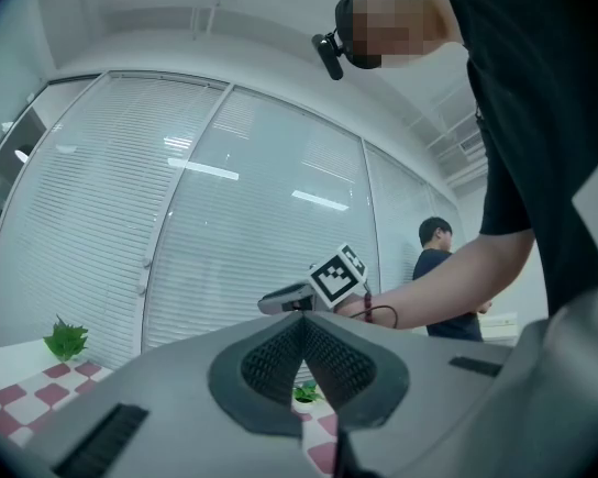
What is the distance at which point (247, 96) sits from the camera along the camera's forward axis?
2.653ft

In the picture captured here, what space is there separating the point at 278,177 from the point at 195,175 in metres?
0.390

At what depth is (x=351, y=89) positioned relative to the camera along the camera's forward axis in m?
1.509

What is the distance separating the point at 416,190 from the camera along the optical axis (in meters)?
1.513

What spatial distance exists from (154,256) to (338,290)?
2.156 ft

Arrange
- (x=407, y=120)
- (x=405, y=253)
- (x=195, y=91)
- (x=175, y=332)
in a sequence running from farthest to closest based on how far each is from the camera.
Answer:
(x=407, y=120) > (x=405, y=253) > (x=195, y=91) > (x=175, y=332)

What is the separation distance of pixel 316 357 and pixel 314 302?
168mm

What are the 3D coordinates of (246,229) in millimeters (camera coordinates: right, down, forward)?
(-220, -41, 678)

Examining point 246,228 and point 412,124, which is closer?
point 246,228

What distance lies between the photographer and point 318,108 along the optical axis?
1.106 metres

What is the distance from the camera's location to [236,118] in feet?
2.457

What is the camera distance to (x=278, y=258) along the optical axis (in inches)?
28.12

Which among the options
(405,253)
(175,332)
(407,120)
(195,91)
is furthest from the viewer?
(407,120)

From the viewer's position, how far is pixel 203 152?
64.8 centimetres

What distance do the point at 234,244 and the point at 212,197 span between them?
0.732 ft

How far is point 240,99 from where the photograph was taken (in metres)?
0.780

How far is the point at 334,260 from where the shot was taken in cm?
24.1

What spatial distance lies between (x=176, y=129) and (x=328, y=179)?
0.862 metres

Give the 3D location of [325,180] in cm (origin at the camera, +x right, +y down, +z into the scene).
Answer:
(15.7, -33.8, 91.8)

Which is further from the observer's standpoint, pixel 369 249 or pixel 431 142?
pixel 431 142

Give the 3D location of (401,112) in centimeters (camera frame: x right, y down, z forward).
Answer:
(158.4, -192.0, 189.2)

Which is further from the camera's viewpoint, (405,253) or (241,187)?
(405,253)

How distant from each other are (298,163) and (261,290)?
68.1 cm
